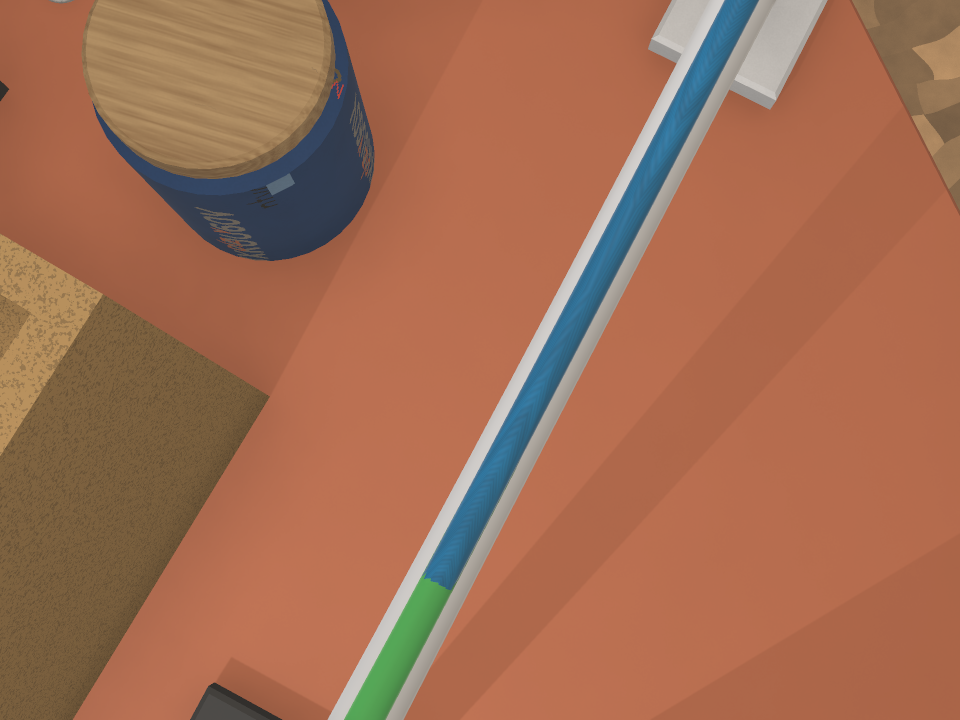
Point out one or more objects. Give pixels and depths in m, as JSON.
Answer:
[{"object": "jar", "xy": [235, 116], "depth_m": 0.382}]

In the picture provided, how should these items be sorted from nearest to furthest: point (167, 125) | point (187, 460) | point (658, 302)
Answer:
point (167, 125)
point (187, 460)
point (658, 302)

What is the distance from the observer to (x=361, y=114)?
17.72 inches

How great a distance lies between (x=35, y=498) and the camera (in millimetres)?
309

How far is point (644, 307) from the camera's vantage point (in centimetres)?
50.1

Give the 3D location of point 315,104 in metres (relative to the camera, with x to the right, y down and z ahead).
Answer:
(-0.052, -0.081, 0.385)

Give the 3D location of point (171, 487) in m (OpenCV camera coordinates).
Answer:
(-0.109, 0.045, 0.428)

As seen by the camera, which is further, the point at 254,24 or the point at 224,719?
the point at 224,719

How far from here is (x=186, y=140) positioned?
1.251 ft

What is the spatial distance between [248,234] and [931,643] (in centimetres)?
31.1

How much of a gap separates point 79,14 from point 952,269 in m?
0.38

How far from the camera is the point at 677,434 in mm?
494

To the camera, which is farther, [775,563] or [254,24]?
[775,563]

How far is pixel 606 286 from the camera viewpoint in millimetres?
249

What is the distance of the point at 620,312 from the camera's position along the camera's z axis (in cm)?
50.1

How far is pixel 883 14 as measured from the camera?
1362mm

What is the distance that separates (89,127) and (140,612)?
203 millimetres
